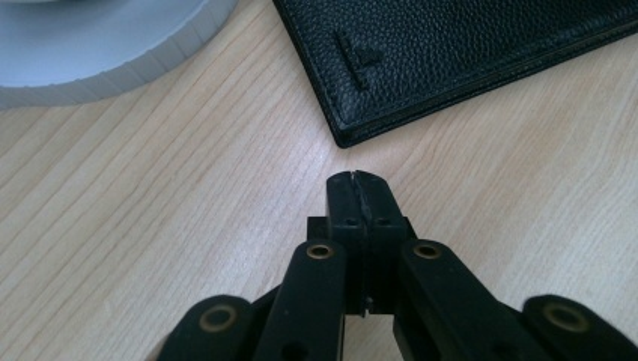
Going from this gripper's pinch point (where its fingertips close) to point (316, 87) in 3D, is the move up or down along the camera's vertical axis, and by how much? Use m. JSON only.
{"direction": "up", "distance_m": 0.045}

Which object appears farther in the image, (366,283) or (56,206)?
(56,206)

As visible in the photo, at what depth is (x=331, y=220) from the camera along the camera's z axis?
8.2 centimetres

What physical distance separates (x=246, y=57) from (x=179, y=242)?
0.08 m

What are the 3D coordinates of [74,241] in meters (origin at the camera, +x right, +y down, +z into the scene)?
(-0.096, 0.024, 0.128)

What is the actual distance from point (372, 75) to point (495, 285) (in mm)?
92

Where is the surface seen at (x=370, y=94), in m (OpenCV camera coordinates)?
(0.020, -0.034, 0.126)

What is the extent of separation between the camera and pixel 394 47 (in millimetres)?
131

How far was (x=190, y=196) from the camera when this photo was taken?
5.16 inches

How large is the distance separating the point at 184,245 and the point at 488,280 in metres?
0.12

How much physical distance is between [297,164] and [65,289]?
0.10 meters

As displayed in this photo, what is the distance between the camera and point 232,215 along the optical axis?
0.13m

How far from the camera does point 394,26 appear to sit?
0.13m

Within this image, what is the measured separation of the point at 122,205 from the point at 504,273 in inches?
5.95

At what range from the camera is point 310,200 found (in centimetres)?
13.0

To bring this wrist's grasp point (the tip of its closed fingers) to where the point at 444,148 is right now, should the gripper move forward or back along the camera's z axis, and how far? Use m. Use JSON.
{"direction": "forward", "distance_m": 0.021}

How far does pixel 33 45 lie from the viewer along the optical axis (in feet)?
0.44

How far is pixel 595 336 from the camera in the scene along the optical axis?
5.2 centimetres

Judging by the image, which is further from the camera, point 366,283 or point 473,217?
point 473,217

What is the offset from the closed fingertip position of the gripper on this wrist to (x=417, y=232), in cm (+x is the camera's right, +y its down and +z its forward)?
(2.8, 1.3, 1.3)

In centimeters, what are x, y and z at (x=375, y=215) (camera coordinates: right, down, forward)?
(1.4, 0.9, 8.2)

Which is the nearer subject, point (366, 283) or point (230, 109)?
point (366, 283)

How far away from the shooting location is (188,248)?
12.6 cm

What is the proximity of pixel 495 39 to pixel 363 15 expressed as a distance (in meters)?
0.05

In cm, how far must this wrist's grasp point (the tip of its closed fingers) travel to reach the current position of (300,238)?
2.6
